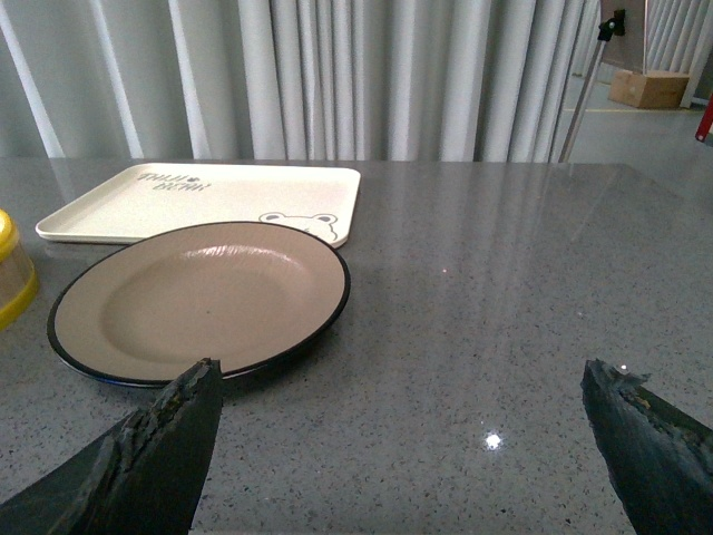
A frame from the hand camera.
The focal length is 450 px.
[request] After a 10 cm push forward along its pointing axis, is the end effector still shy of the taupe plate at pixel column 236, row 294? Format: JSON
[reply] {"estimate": true}
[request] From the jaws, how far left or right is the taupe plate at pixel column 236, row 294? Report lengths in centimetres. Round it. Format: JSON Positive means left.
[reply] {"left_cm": 11}
